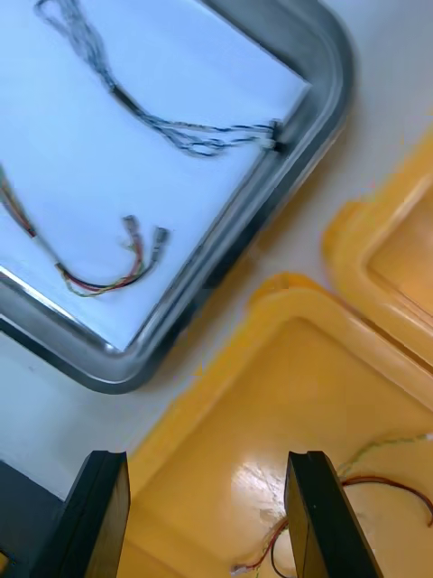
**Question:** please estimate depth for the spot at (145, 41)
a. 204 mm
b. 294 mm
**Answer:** a

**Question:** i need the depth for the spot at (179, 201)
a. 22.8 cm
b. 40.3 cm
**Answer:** a

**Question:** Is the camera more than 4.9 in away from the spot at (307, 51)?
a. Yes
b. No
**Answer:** a

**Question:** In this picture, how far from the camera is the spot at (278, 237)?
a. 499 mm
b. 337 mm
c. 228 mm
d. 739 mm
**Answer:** c

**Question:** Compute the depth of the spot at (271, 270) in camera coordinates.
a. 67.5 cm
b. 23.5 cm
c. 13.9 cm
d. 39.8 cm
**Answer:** b

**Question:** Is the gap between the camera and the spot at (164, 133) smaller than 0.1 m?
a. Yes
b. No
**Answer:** b

